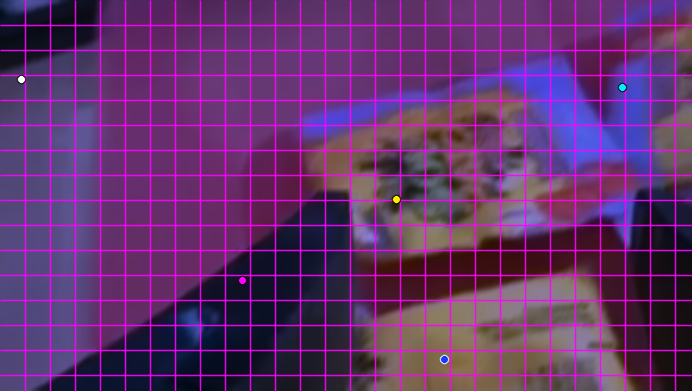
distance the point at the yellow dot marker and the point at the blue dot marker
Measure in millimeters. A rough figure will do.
Approx. 46 millimetres
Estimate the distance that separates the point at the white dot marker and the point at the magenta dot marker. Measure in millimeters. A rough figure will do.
Approx. 252 millimetres
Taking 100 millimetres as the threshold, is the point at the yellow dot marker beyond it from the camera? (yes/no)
Yes
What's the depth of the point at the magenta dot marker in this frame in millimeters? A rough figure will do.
Approx. 81 millimetres
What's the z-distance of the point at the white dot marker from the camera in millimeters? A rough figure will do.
Approx. 305 millimetres
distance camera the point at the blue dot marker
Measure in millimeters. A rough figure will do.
Approx. 171 millimetres
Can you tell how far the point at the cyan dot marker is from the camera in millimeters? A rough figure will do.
Approx. 213 millimetres
